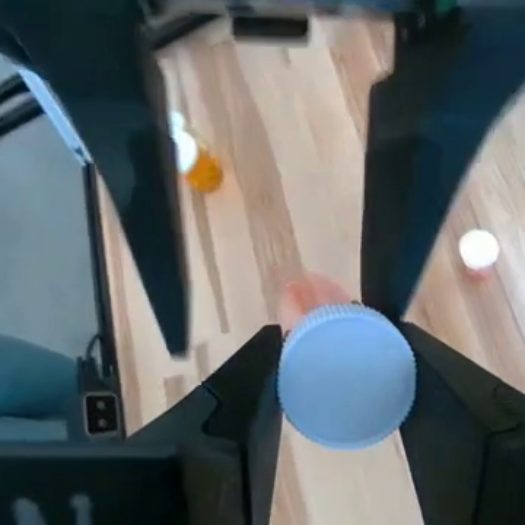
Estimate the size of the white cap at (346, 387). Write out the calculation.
Real size ≈ 2.7 cm
Edge pixels: (346, 305), (346, 448)
Size in pixels = 448 − 305 = 143 px
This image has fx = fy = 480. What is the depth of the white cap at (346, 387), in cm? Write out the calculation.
Depth = focal length × real size ÷ size in pixels = 480 × 2.7 ÷ 143 = 9.1 cm
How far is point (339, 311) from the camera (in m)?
0.087
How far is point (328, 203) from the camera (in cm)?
47.2
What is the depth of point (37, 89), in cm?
54.6
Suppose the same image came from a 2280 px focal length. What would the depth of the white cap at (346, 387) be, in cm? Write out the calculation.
Depth = focal length × real size ÷ size in pixels = 2280 × 2.7 ÷ 143 = 43.0 cm
